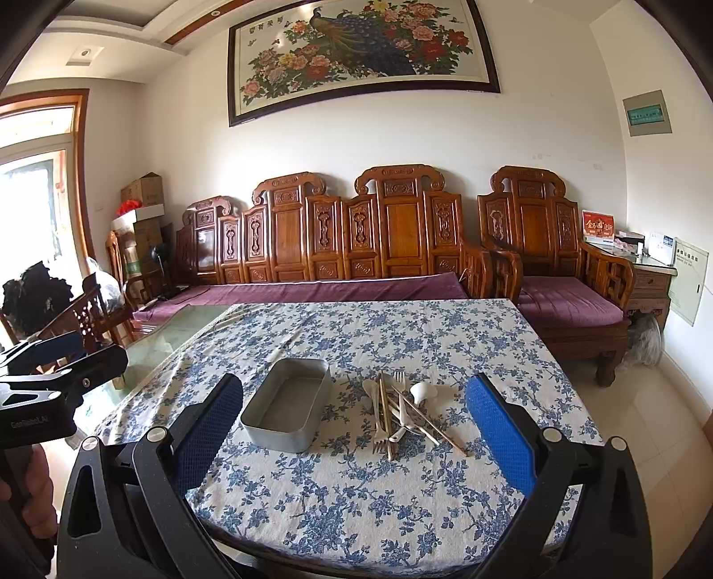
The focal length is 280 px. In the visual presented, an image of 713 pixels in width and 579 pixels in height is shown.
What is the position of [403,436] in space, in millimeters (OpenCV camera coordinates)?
(80, 226, 414)

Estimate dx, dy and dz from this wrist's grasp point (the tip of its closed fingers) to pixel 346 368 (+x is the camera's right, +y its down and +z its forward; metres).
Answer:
(-0.022, 0.118, 0.487)

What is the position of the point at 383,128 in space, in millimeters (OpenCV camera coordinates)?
(168, -1016, 1390)

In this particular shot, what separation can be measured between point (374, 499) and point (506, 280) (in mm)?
1006

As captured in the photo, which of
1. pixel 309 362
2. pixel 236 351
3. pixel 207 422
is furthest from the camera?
pixel 236 351

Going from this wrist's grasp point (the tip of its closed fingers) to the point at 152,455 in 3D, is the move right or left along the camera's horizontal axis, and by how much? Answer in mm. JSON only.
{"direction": "left", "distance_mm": 62}

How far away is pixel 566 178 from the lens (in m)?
1.220

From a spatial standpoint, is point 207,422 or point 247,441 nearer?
point 207,422

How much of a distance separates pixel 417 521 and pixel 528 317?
0.907m

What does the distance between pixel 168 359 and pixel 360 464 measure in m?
0.661

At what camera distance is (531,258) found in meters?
1.343

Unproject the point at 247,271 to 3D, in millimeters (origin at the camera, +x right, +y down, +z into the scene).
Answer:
(-722, -201, 1749)

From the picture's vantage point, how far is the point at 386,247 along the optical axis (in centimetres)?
153.6

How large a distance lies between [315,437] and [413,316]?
0.504m

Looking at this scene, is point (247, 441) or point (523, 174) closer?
point (247, 441)

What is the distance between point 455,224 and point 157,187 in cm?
231.8

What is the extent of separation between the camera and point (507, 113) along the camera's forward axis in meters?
1.173

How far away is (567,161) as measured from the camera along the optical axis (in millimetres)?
1174

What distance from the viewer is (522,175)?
4.164ft

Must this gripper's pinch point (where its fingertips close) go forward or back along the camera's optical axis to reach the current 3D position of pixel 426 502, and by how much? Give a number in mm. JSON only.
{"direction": "forward", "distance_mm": 161}

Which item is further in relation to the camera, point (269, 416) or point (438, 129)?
point (438, 129)

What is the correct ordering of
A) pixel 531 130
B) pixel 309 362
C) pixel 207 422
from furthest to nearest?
pixel 531 130, pixel 309 362, pixel 207 422

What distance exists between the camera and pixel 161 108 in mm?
1508

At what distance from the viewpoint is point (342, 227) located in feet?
5.160

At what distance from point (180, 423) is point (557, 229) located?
1.808 meters

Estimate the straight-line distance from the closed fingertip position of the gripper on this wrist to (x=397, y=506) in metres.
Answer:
0.296

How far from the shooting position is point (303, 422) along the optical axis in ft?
1.520
